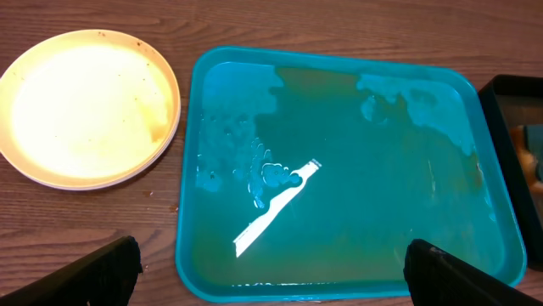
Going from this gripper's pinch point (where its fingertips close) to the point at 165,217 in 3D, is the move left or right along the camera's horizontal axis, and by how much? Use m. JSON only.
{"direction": "left", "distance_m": 0.115}

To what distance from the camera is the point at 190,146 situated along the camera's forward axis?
1.029 ft

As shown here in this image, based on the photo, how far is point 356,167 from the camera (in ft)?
1.146

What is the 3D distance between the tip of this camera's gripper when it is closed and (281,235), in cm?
21.9

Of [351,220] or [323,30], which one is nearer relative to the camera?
[351,220]

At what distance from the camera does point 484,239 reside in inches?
13.60

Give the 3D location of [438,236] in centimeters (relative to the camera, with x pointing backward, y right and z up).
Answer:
(-33.7, 20.4, -10.2)

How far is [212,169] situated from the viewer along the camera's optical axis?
0.318m

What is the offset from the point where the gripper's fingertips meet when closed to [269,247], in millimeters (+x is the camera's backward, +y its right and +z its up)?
(-205, -2, -69)

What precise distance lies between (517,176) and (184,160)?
409 mm

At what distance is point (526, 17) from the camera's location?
51.6 centimetres

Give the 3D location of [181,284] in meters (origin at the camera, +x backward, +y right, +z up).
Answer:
(-0.276, -0.091, -0.132)

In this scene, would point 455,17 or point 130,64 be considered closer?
point 130,64

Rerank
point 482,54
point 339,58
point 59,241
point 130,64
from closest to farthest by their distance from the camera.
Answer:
1. point 59,241
2. point 130,64
3. point 339,58
4. point 482,54

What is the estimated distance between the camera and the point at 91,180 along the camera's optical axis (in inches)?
11.21

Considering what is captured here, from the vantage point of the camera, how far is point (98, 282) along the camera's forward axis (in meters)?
0.074

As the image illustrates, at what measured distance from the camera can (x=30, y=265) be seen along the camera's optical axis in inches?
10.27

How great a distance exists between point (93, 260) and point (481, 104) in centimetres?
49.1

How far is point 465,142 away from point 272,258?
319 mm

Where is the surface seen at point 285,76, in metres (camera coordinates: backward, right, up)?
(-0.378, 0.018, 0.106)

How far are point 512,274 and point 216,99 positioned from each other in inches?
16.36

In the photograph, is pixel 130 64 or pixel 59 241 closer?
pixel 59 241

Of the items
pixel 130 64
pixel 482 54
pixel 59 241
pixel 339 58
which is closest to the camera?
pixel 59 241

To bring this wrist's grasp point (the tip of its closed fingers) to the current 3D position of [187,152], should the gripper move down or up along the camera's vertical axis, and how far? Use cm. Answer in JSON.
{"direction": "up", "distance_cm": 3.5}

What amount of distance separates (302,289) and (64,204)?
26.3 centimetres

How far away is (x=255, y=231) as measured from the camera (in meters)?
0.303

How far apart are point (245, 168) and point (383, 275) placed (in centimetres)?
19.9
